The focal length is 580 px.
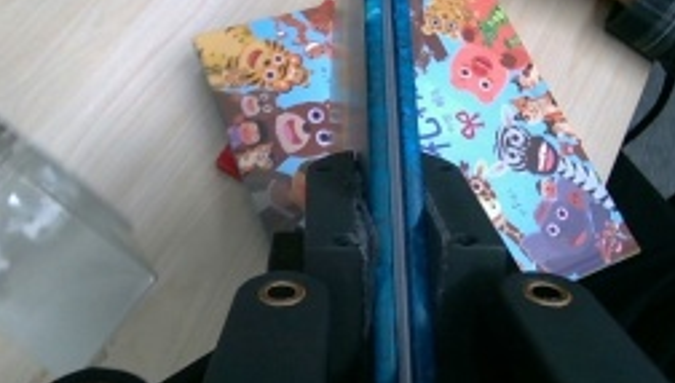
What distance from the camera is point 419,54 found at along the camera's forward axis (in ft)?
1.505

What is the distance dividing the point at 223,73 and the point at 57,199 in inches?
5.67

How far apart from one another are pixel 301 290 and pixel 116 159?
38.3 centimetres

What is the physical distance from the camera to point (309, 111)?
0.425 m

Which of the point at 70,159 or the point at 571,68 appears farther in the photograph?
the point at 571,68

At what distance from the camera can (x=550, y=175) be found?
0.443 metres

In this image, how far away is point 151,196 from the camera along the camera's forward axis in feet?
1.370

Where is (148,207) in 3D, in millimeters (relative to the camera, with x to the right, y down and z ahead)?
(-135, 11, 415)

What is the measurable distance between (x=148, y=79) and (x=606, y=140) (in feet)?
1.266

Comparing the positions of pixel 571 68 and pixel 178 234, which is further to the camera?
pixel 571 68

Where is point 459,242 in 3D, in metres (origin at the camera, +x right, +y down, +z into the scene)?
(0.016, 0.007, 0.079)

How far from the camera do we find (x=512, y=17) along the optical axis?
0.526 m

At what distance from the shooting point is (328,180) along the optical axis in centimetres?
9.9

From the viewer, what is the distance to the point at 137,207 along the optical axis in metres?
0.414

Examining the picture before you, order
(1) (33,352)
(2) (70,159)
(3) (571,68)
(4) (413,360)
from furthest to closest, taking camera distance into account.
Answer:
(3) (571,68), (2) (70,159), (1) (33,352), (4) (413,360)

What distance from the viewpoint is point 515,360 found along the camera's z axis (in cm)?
6.7

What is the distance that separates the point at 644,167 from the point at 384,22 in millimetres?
1425

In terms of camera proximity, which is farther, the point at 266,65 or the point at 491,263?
the point at 266,65

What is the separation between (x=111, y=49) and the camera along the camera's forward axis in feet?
1.459

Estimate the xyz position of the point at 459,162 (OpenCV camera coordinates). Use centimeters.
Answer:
(9.0, -2.2, 43.3)

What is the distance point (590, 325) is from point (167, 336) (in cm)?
36.6

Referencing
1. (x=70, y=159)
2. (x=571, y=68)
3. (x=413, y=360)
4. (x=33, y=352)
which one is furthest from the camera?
(x=571, y=68)

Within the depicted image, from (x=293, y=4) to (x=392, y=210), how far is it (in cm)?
43.6
